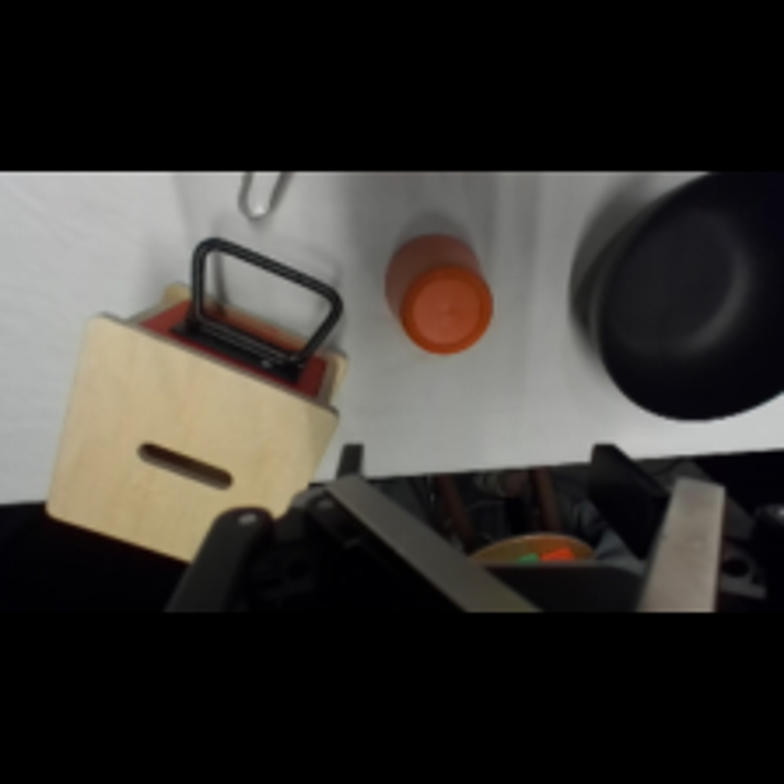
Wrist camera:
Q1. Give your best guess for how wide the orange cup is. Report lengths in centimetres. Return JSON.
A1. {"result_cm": 5.9}

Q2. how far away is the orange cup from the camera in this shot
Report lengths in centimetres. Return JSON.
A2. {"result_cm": 26.2}

